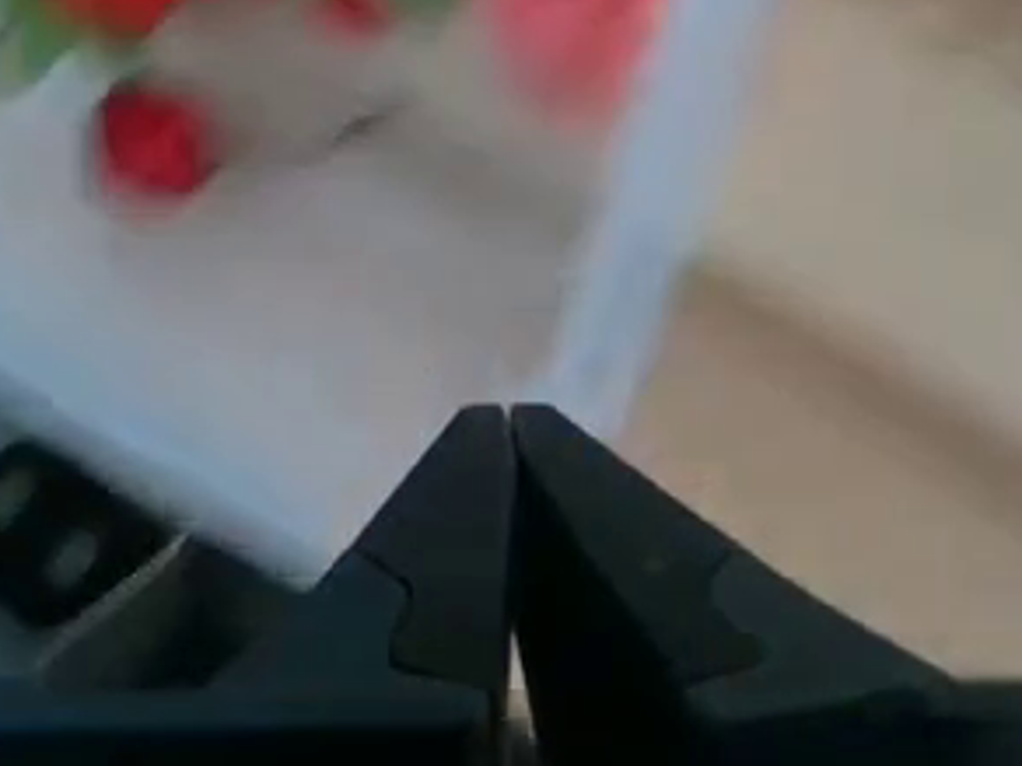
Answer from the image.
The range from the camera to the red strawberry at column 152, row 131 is 203 millimeters.
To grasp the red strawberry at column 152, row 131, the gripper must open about 22 millimeters.
